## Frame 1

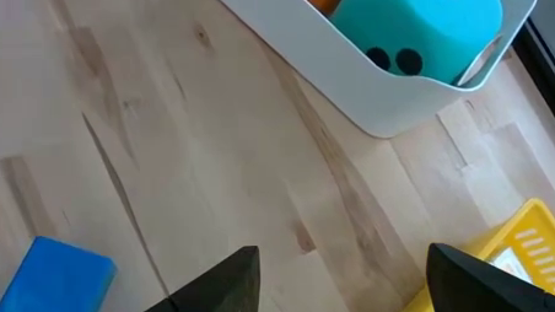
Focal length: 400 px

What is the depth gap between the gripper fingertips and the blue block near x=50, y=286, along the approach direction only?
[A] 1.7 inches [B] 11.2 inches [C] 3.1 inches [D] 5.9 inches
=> [A]
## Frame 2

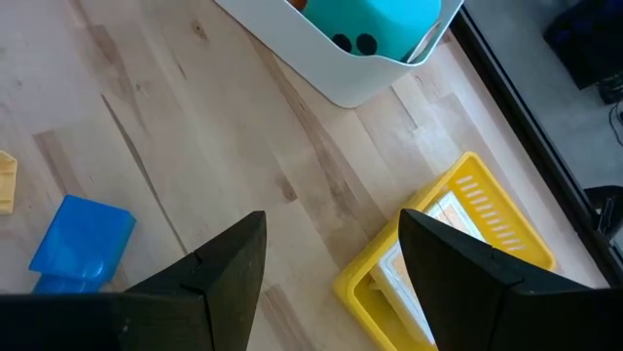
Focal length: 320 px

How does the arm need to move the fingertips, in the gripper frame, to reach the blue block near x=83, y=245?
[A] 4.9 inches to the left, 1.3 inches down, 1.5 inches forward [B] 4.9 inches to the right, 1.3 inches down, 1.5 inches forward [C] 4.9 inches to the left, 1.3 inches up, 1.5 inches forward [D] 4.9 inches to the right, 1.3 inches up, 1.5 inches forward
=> [A]
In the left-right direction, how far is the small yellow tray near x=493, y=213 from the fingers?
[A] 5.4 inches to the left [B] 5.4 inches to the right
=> [B]
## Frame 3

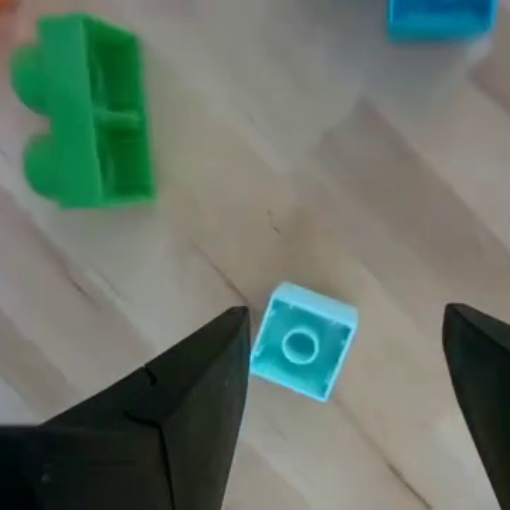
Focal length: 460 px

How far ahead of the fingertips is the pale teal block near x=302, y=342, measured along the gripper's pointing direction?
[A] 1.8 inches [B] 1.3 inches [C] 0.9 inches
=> [A]
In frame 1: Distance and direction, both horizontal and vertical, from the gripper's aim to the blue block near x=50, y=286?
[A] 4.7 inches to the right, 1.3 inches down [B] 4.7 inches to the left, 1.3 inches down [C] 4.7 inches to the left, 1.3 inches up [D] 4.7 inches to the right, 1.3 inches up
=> [B]
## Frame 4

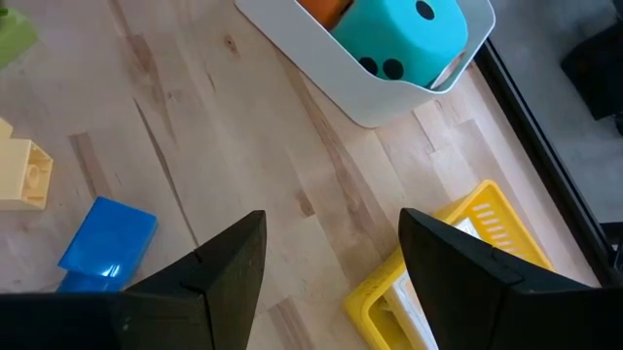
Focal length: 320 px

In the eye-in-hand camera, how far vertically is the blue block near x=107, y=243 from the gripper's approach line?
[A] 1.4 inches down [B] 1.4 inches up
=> [A]
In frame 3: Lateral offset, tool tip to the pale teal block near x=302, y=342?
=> 0.6 inches to the left
